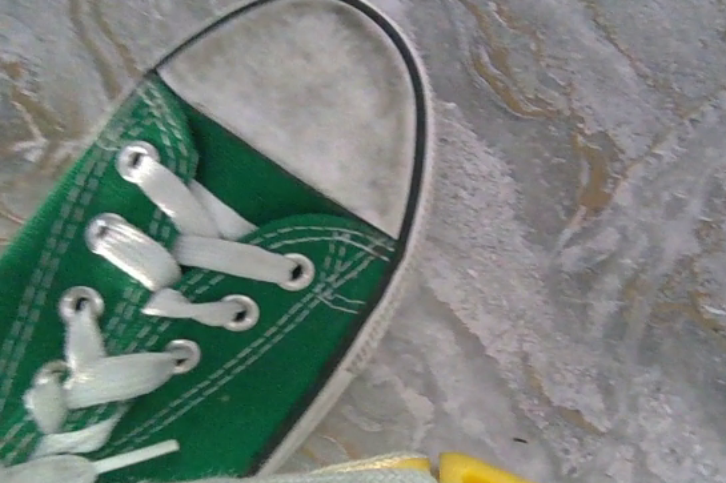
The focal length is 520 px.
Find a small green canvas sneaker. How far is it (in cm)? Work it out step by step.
Location: (203, 281)
Opposite edges: (49, 198), (324, 413)
Size in the image = √((324 − 49)² + (413 − 198)²) = 349 px
Real size ≈ 8.4 cm
Distance = focal length × real size ÷ size in the image = 520 × 8.4 ÷ 349 = 12.5 cm
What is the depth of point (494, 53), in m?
0.184
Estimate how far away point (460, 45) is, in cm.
18.1
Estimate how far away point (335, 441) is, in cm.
16.1
